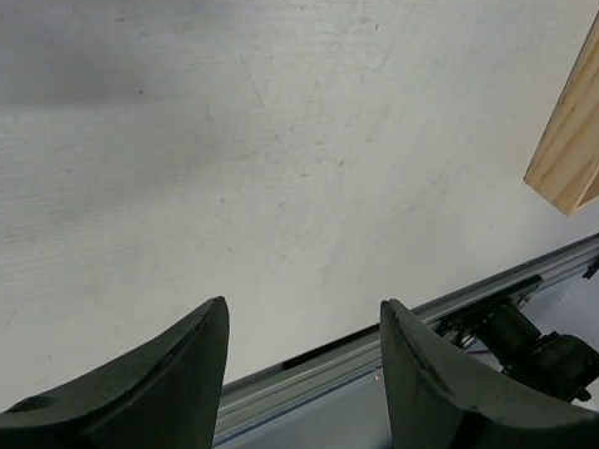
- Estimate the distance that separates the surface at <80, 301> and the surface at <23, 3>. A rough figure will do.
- About 14 cm
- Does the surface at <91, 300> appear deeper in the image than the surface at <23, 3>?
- Yes
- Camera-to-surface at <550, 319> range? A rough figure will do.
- About 87 cm
